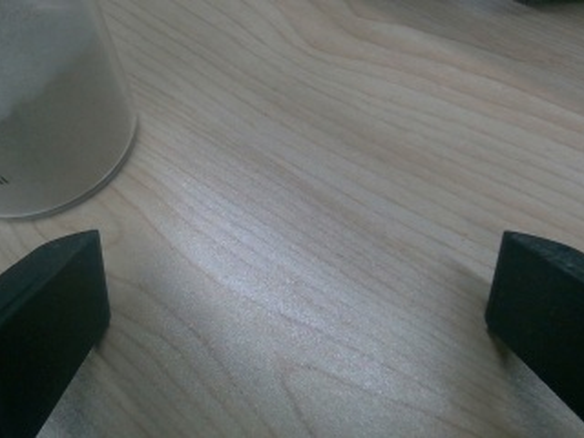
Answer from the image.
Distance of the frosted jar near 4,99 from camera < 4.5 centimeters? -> No.
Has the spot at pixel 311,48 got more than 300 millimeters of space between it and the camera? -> No.
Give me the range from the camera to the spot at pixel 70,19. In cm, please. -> Approx. 6.9 centimeters.
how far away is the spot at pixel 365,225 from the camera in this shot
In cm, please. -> Approx. 9.7 centimeters.
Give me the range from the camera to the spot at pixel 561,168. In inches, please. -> Approx. 4.3 inches.
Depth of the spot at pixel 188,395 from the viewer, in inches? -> Approx. 3.0 inches.
